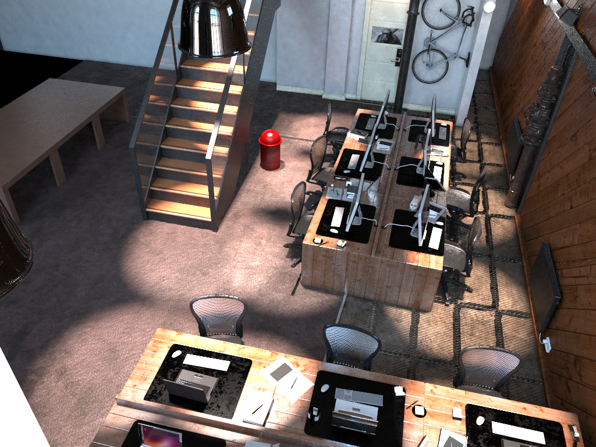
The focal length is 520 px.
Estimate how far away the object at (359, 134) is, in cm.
882.6
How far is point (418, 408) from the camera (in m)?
4.68
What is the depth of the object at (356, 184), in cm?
763.2
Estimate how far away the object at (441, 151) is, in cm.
843.9
